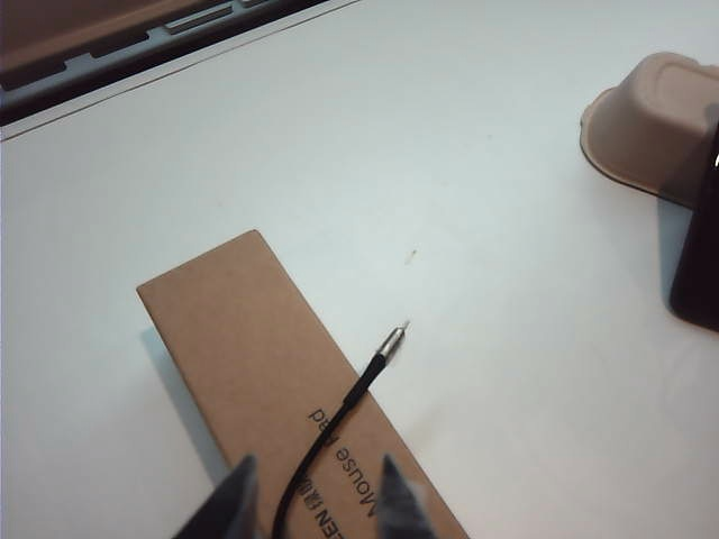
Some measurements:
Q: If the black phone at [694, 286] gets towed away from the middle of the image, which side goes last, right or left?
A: left
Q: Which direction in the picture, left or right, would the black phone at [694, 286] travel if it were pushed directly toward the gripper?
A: left
